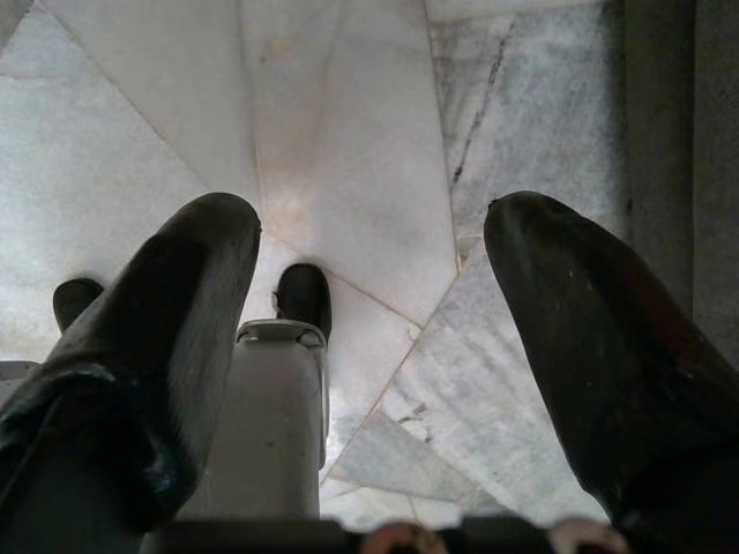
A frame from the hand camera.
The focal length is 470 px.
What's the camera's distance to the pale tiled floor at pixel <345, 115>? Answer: 60.9 centimeters
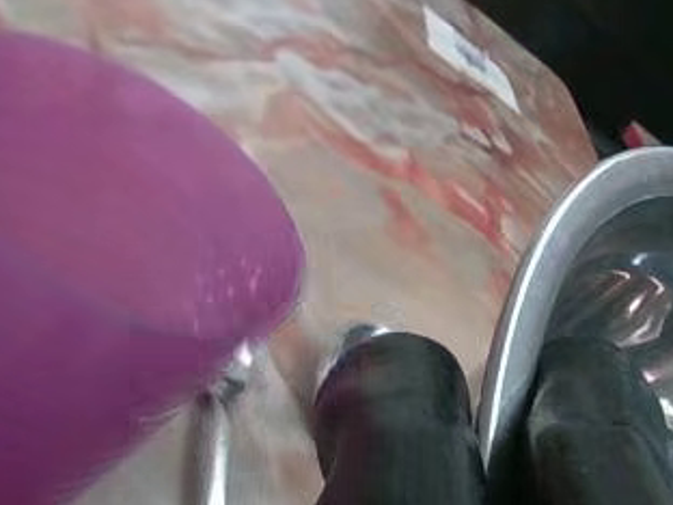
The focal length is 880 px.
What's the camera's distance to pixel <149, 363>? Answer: 14.7 centimeters
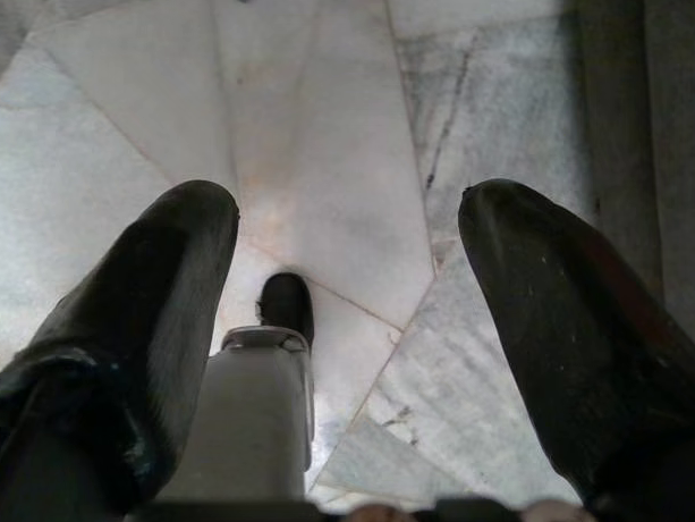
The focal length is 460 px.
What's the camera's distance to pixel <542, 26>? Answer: 64.7 centimeters
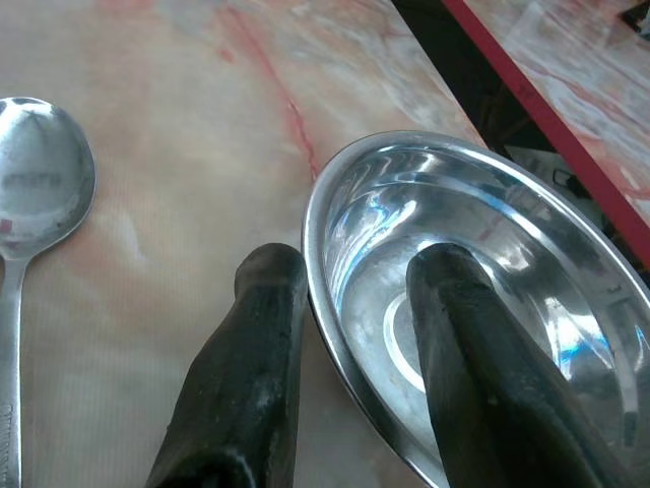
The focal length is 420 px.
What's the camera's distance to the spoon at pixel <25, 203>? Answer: 12.9 centimeters
